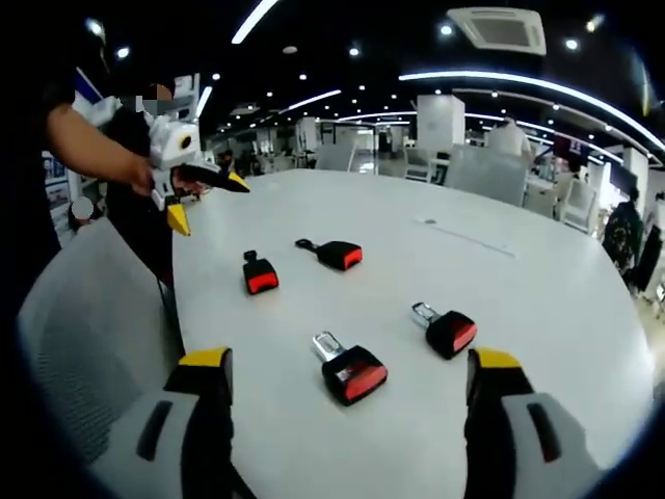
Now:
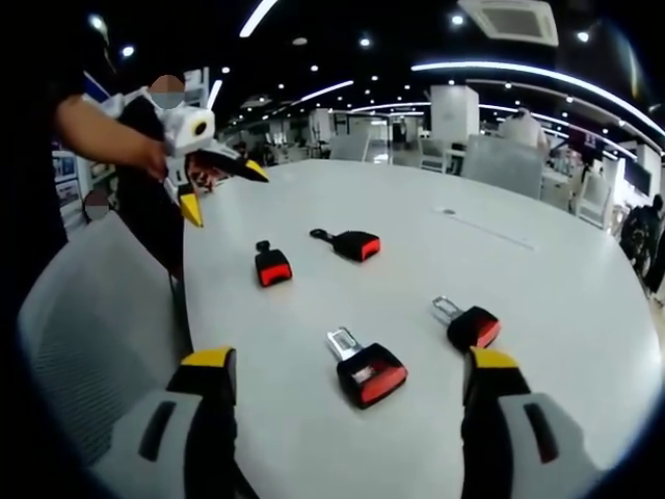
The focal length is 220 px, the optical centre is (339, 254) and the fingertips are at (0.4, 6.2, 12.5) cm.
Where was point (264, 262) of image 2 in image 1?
[251, 271]
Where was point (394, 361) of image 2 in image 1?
[375, 361]
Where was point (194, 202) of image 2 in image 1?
[181, 211]
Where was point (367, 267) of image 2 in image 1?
[350, 276]
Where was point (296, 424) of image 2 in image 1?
[285, 423]
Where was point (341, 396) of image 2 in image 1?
[326, 395]
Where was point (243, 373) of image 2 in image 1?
[235, 376]
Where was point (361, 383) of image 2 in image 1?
[344, 382]
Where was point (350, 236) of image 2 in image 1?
[334, 246]
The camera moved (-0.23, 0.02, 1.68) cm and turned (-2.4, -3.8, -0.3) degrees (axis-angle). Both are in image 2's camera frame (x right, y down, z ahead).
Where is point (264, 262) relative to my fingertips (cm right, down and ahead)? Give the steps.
In image 1: (251, 271)
Lens distortion: small
Without the rotation = (251, 271) rotated by (2.4, 3.8, 0.3) degrees = (268, 261)
Disparity in x = 268 - 264 = 4 px, too small to triangulate
Depth by eye ≈ 31.5 cm
Right of the camera ≈ -11.3 cm
Down from the camera ≈ 1.2 cm
From the fingertips = (right, down, depth) - fingertips = (-11.3, 1.2, 31.5) - (0.4, 6.2, 12.5) = (-11.7, -5.0, 19.0) cm
If I closed now, would that point be between the fingertips? no
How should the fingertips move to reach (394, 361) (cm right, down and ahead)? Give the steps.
In image 1: (375, 361)
Lens distortion: large, but it has little effect on this depth
Without the rotation = (375, 361) rotated by (2.4, 3.8, 0.3) degrees = (389, 351)
Disparity in y = 351 - 361 = -10 px
Pixels from centre = 351 - 254 = 97 px
Depth = (focal length · move down - pixels from centre · move ahead) / disparity = (220 · 0.02 - 97 · 1.68) / (-10) = (4.4 - 162.96) / (-10) = -158.56 / (-10) = 15.9 cm
Right of the camera ≈ 4.4 cm
Down from the camera ≈ 8.6 cm
From the fingertips = (right, down, depth) - fingertips = (4.4, 8.6, 15.9) - (0.4, 6.2, 12.5) = (4.0, 2.4, 3.4) cm
If I closed now, would that point be between the fingertips? no
